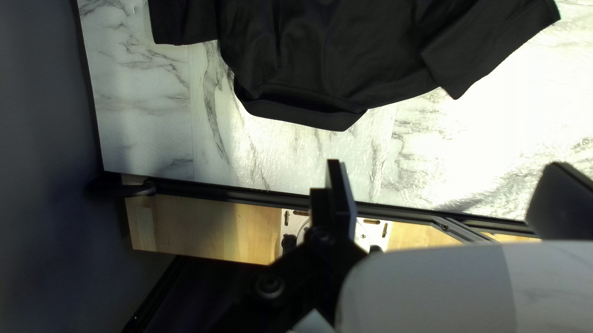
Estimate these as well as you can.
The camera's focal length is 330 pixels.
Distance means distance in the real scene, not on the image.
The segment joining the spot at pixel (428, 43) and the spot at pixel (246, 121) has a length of 0.273 meters.
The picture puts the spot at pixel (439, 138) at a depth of 0.494 meters.
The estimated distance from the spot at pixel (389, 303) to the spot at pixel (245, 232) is 0.559 meters.
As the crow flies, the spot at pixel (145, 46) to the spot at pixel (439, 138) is 0.450 meters.
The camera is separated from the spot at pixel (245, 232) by 0.607 meters.
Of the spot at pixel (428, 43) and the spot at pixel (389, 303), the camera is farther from the spot at pixel (428, 43).
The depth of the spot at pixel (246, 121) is 0.514 meters.
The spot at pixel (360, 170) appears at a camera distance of 0.527 meters.
